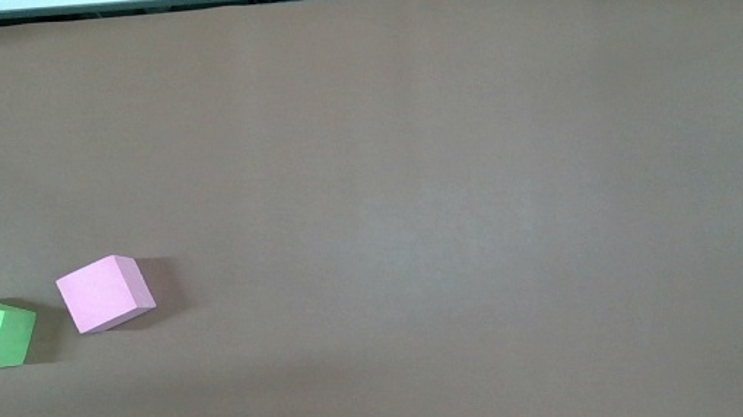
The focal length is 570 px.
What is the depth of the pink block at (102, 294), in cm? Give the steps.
Actual span ≈ 7.7 cm
Opposite edges: (69, 310), (141, 276)
Span in the image = √((141 - 69)² + (310 - 276)²) = 80 px
Distance = focal length · actual span / span in the image = 570 · 7.7 / 80 = 54.9 cm
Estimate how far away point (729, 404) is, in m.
0.630
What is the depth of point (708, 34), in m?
0.643
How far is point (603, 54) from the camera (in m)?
0.640
